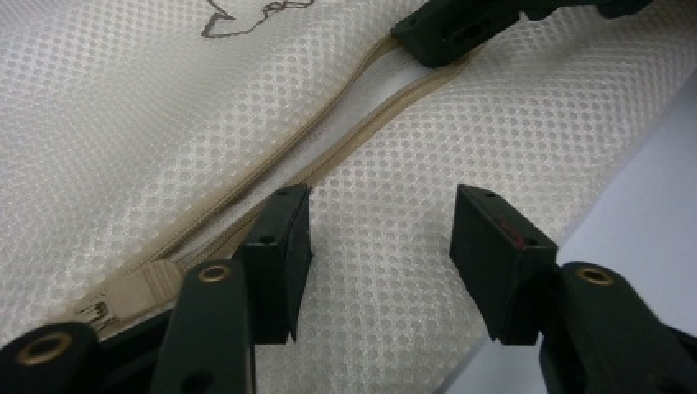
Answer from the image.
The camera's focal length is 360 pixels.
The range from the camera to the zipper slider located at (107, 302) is 8.4 cm.
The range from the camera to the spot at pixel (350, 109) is 13.7 cm.
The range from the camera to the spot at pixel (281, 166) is 11.6 cm.
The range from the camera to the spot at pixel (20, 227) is 11.5 cm.
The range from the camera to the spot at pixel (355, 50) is 13.6 cm.
